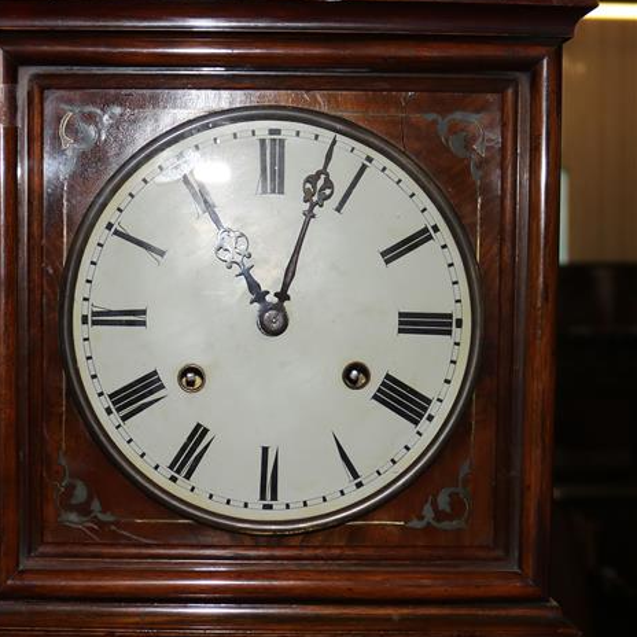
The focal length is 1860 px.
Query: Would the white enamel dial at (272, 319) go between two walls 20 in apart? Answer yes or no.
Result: Yes
